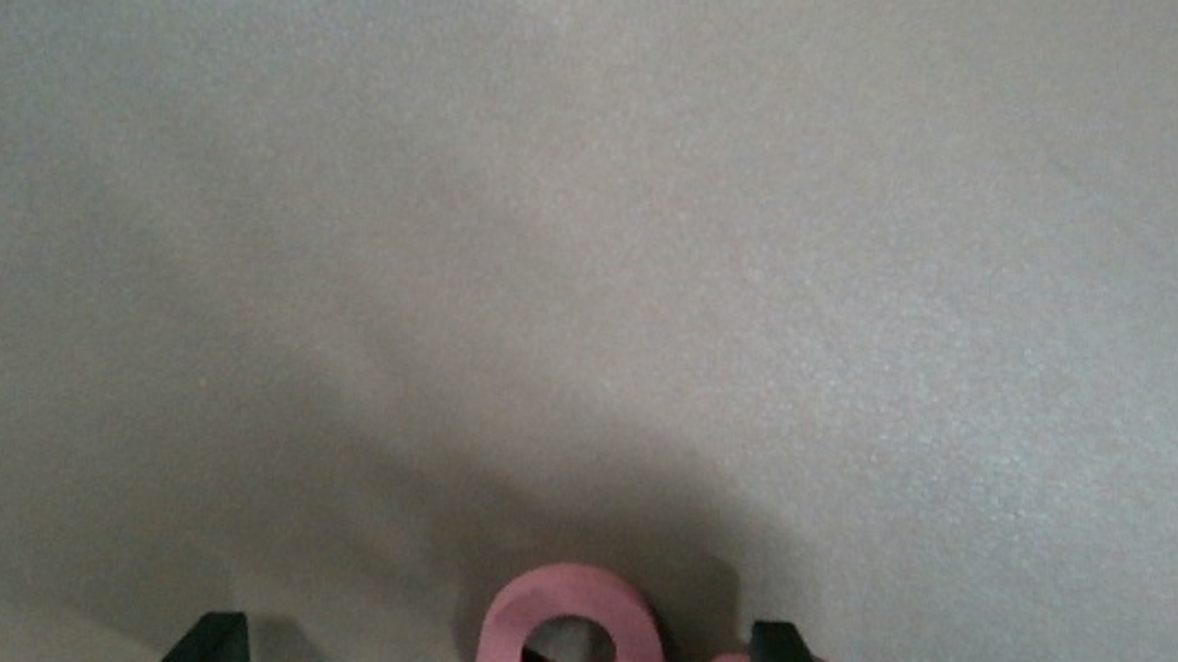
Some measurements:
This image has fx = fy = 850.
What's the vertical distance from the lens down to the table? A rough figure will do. It's 14 centimetres up.
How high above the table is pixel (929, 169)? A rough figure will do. Its height is 0 centimetres.
